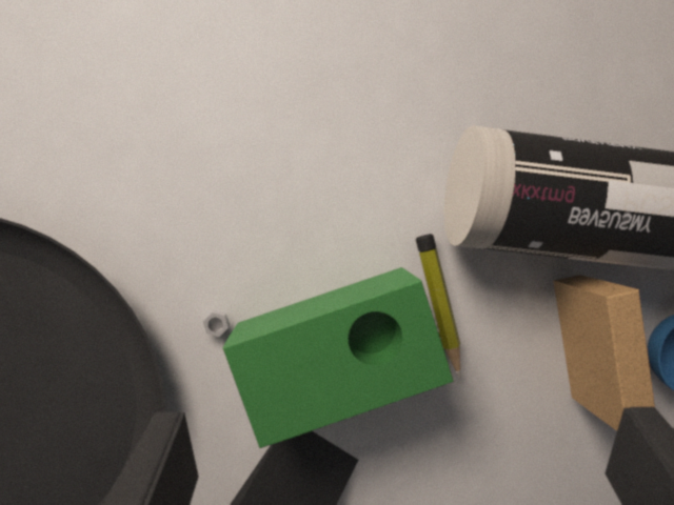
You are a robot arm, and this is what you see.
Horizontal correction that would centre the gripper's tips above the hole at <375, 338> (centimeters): 1.7
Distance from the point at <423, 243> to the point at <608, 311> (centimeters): 9.9
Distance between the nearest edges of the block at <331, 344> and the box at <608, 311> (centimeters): 8.2
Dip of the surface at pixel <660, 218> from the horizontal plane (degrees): 11
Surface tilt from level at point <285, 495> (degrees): 24
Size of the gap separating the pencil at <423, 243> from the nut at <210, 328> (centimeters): 11.8
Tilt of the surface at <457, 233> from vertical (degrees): 0
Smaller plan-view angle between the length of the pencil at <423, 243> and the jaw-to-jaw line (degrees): 76
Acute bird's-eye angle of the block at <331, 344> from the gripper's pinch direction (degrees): 17
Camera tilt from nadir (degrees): 6
